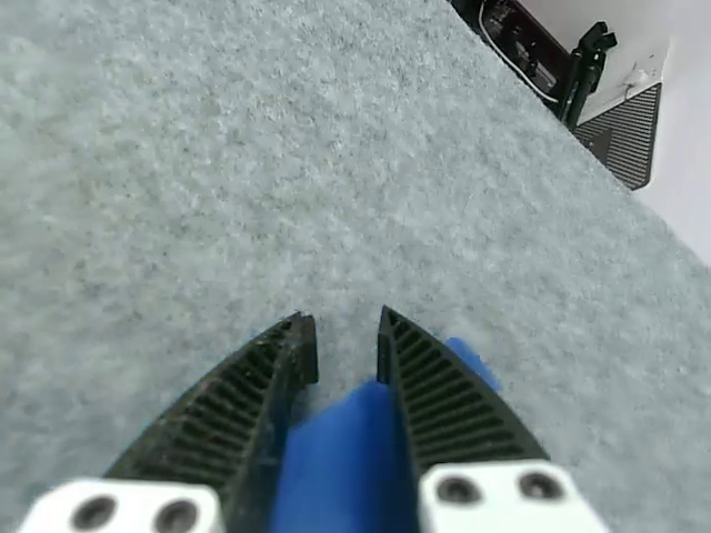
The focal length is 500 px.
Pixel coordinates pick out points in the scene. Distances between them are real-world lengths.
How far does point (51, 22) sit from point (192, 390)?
0.308ft

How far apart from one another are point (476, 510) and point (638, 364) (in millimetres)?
147

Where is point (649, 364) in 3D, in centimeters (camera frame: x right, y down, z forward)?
(11.4, 4.0, 19.2)

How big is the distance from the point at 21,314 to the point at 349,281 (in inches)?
3.01

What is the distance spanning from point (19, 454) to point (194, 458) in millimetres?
41

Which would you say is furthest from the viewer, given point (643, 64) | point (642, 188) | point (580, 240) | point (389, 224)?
point (643, 64)

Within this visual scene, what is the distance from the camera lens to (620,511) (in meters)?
0.169

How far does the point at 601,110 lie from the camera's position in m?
1.382

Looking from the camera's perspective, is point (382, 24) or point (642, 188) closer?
point (382, 24)

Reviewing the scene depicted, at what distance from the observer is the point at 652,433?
7.30 inches

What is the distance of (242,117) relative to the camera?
0.137 metres

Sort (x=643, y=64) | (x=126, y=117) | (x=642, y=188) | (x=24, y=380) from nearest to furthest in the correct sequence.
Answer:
1. (x=24, y=380)
2. (x=126, y=117)
3. (x=642, y=188)
4. (x=643, y=64)

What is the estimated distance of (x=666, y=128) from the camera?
3.615 ft

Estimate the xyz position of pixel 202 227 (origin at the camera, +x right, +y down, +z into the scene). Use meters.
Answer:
(-0.036, -0.008, 0.125)

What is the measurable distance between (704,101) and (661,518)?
115.4 centimetres

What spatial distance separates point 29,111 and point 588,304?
0.587 feet

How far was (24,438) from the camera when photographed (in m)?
0.100

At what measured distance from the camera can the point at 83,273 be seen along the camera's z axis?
0.111 m

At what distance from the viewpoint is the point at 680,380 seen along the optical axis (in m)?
0.200

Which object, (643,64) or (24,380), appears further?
(643,64)

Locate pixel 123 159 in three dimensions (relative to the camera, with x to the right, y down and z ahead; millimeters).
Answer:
(-54, -24, 121)

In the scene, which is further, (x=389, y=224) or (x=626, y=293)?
(x=626, y=293)

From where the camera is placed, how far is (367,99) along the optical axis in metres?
0.157
